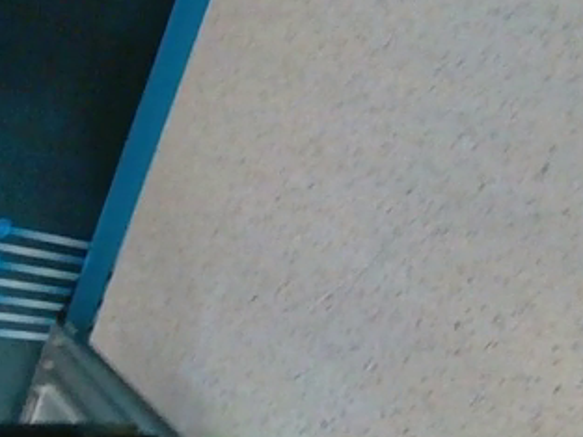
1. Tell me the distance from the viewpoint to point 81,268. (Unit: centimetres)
79.2
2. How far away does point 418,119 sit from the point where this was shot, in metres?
0.491
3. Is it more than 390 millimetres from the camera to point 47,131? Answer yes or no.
yes
